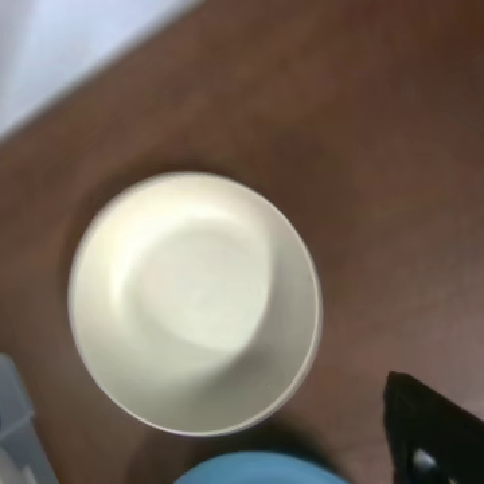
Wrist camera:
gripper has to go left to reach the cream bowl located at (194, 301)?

no

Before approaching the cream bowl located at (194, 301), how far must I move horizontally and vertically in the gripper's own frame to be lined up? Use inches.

Move the gripper 0.4 inches right and 5.4 inches down.

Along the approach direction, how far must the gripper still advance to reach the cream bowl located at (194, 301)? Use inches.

10.1 inches ahead.

